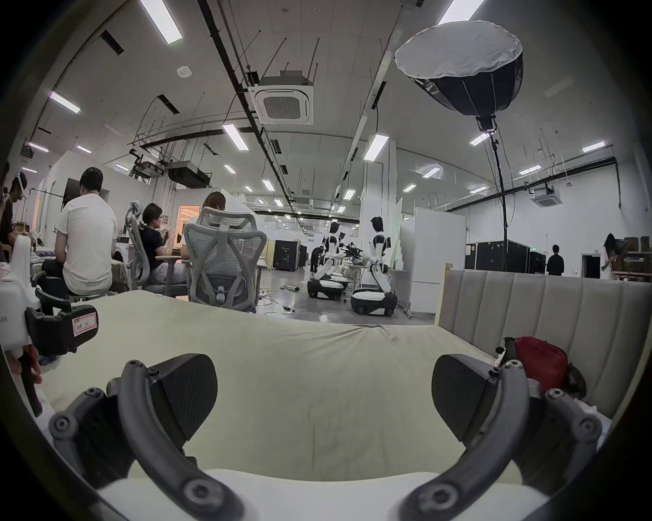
the surface at (399, 173) observed depth (feet)	20.6
the surface at (423, 245) z distance from camera (feet)	9.2
the surface at (353, 302) z distance from camera (feet)	9.5
the surface at (437, 238)–the surface at (399, 173) distance (feet)	15.1
the surface at (334, 389) depth from viewpoint (feet)	1.4
distance camera to the surface at (387, 176) (feet)	18.6
the surface at (437, 238) range from camera (feet)	9.1
